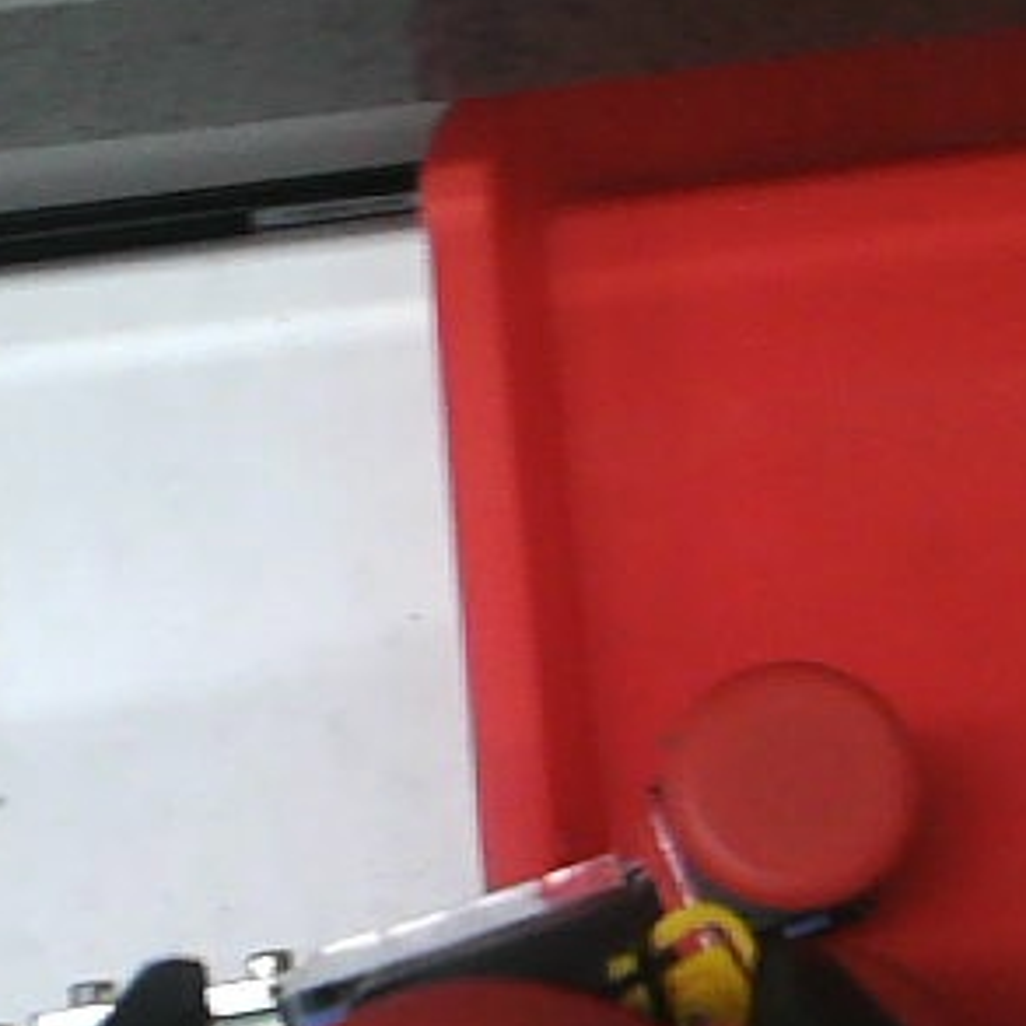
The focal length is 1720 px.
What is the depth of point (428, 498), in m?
0.359
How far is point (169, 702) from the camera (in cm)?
34.8
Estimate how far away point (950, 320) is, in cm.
36.0
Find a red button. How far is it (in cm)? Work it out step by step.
Pixel: (793, 789)
Edge pixels: (663, 787), (919, 787)
Size in the image = 919 - 663 = 256 px
Physical size ≈ 3.8 cm
Distance from the camera = focal length · physical size / size in the image = 1720 · 3.8 / 256 = 25.5 cm
